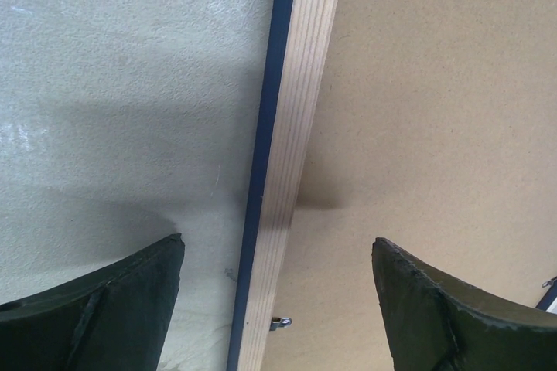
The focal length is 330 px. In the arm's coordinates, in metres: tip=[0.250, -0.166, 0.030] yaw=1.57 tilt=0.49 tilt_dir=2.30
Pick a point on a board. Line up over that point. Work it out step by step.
Board: pixel (442, 116)
Spot straight below the gripper: (272, 232)
Error right in the picture ≈ 0.096 m
Error up in the picture ≈ 0.044 m
Picture right, in the arm's axes = (cos(yaw), sin(yaw)) = (cos(1.57), sin(1.57)) = (0.001, 1.000)
Picture up, in the arm's axes = (-sin(yaw), cos(yaw)) = (-1.000, 0.001)
Move = error right × picture right + error up × picture up = 0.096 × (0.001, 1.000) + 0.044 × (-1.000, 0.001) = (-0.044, 0.096) m
Goal = tip + move = (0.250, -0.166) + (-0.044, 0.096) = (0.206, -0.070) m
Distance to move = √((-0.044)² + 0.096²) = 0.106 m
Lined up already (within 0.02 m)? 0.106 ≥ 0.02, so no
